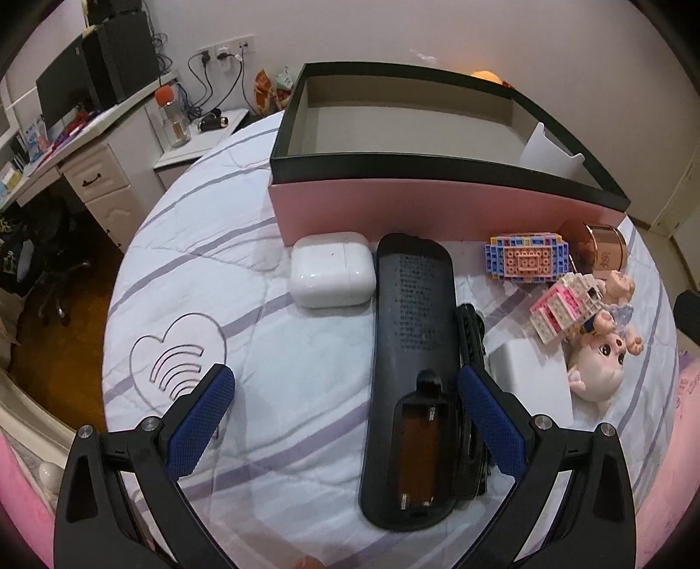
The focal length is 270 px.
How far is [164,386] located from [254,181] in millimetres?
158

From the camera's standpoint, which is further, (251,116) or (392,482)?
(251,116)

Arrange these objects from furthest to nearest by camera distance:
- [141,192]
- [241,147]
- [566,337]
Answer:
[141,192], [241,147], [566,337]

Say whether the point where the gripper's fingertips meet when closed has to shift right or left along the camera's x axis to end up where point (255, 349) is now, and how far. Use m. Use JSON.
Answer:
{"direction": "left", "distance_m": 0.042}

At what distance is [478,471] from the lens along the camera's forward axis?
0.080 m

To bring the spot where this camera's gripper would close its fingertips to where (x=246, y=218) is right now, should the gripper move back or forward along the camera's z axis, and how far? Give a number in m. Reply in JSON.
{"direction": "forward", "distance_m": 0.038}

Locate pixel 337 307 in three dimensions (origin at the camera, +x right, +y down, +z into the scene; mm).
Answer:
(-3, 9, 135)

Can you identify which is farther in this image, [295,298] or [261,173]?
[261,173]

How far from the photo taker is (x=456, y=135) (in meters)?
0.235

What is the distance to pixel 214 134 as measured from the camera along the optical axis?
0.807 meters

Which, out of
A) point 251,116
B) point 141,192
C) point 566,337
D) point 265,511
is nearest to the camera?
point 265,511

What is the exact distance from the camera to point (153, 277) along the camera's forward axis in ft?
0.473

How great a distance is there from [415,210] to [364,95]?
0.228 m

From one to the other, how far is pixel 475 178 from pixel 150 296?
7.85 inches

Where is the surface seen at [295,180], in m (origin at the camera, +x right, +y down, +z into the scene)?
(-0.023, -0.052, 0.121)

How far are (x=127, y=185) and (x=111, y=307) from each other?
83.0cm

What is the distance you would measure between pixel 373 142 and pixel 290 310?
17.3 centimetres

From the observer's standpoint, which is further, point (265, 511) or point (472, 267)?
point (472, 267)

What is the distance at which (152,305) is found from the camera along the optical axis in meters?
0.133

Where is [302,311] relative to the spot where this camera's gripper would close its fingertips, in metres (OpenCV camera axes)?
(-0.020, -0.023, 0.003)

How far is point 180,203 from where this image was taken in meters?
0.181

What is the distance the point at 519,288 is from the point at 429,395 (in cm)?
9.6

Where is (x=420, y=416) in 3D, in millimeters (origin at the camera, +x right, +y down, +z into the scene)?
(31, 52, 98)

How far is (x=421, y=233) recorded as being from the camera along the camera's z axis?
154 mm

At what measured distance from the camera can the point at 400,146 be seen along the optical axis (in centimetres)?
21.4

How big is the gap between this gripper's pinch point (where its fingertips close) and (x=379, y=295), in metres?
0.036

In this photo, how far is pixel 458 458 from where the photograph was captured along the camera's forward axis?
87 millimetres
